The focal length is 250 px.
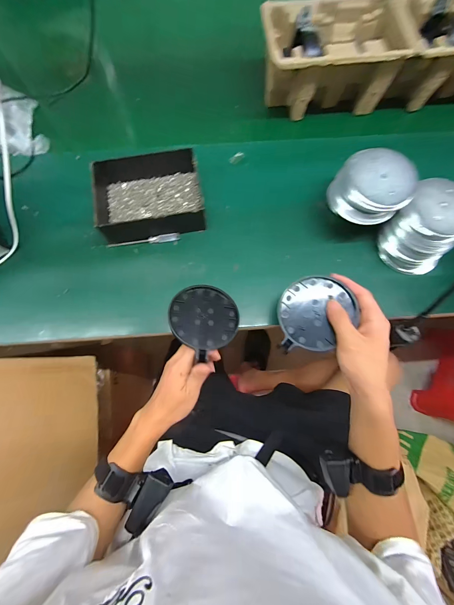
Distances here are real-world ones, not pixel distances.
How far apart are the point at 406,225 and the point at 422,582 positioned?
432mm

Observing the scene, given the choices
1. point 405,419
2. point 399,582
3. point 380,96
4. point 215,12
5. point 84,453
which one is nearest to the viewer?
point 399,582

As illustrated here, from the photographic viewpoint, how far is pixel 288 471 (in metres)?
0.448

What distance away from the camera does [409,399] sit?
1.045m

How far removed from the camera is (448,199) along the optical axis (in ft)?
1.170

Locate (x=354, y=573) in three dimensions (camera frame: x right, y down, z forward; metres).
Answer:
(0.129, 0.275, 0.253)

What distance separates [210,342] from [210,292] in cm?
8.1

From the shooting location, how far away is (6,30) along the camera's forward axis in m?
0.651

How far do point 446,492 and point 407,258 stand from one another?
2.741 ft

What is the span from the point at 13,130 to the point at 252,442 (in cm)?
69.7

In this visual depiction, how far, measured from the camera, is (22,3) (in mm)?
627

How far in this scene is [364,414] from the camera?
0.311 metres

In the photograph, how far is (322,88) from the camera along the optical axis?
0.432m

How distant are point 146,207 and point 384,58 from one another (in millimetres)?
442

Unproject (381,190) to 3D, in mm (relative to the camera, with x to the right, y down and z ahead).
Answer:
(214, -155, 345)

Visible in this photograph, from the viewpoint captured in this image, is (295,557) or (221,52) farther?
(221,52)

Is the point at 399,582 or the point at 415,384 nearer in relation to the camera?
the point at 399,582

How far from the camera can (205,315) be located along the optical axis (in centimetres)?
36.0

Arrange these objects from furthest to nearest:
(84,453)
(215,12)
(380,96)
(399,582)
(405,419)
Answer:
(405,419) > (215,12) > (380,96) > (84,453) > (399,582)

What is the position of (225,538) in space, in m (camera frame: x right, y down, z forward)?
(-0.002, 0.256, 0.270)

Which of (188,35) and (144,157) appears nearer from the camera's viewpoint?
(144,157)

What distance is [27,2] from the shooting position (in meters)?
0.631

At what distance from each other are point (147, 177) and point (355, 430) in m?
0.507
